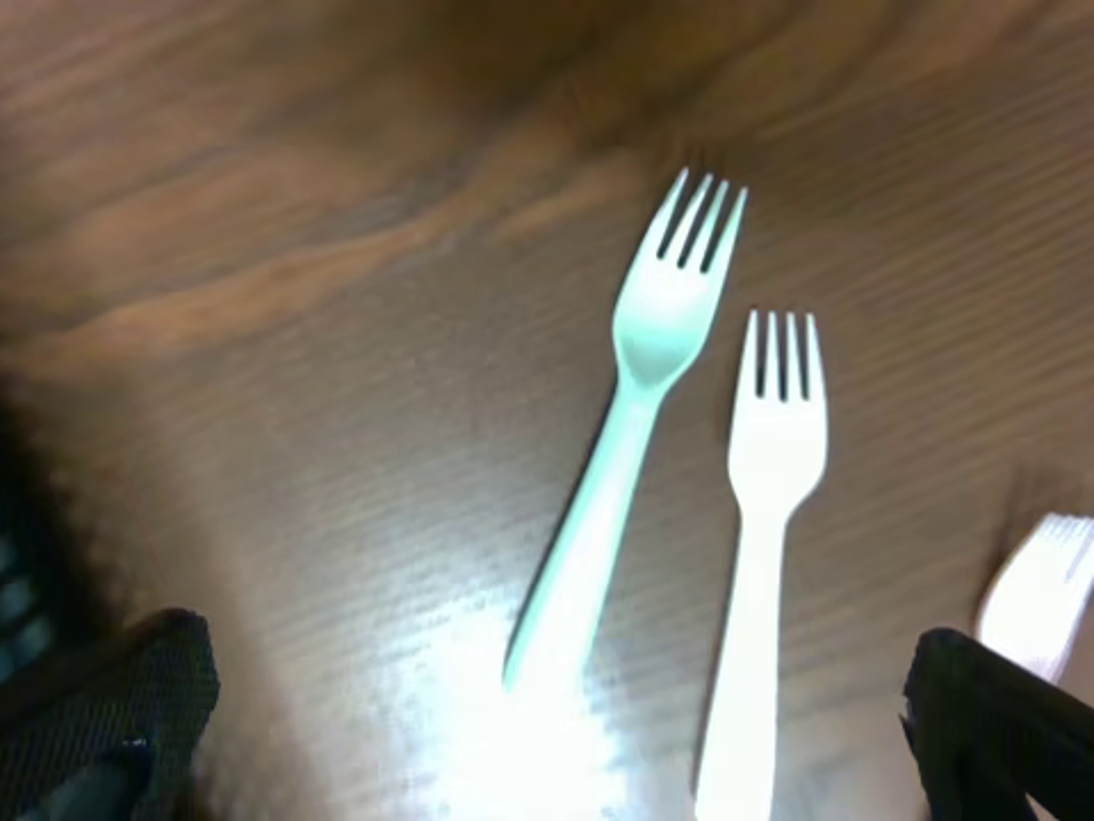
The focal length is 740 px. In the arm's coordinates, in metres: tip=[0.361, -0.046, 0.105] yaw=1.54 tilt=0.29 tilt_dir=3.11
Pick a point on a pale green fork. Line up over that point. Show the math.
Pale green fork: at (627, 434)
Going straight down, the gripper lands at: (555, 477)
Error right in the picture ≈ 0.020 m
Error up in the picture ≈ 0.013 m
Picture right, in the arm's axes = (cos(yaw), sin(yaw)) = (cos(1.54), sin(1.54)) = (0.031, 1.000)
Picture up, in the arm's axes = (-sin(yaw), cos(yaw)) = (-1.000, 0.031)
Move = error right × picture right + error up × picture up = 0.020 × (0.031, 1.000) + 0.013 × (-1.000, 0.031) = (-0.012, 0.020) m
Target = tip + move = (0.361, -0.046) + (-0.012, 0.020) = (0.349, -0.026) m
Distance to move = √((-0.012)² + 0.020²) = 0.023 m
Lined up before moving (within 0.02 m)? 0.023 ≥ 0.02, so no
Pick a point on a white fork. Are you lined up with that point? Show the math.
White fork: at (757, 548)
Going straight down, the gripper lands at: (555, 477)
Error right in the picture ≈ 0.058 m
Error up in the picture ≈ -0.020 m
Picture right, in the arm's axes = (cos(yaw), sin(yaw)) = (cos(1.54), sin(1.54)) = (0.031, 1.000)
Picture up, in the arm's axes = (-sin(yaw), cos(yaw)) = (-1.000, 0.031)
Move = error right × picture right + error up × picture up = 0.058 × (0.031, 1.000) + (-0.020) × (-1.000, 0.031) = (0.022, 0.057) m
Target = tip + move = (0.361, -0.046) + (0.022, 0.057) = (0.383, 0.011) m
Distance to move = √(0.022² + 0.057²) = 0.061 m
Lined up (within 0.02 m)? 0.061 ≥ 0.02, so no
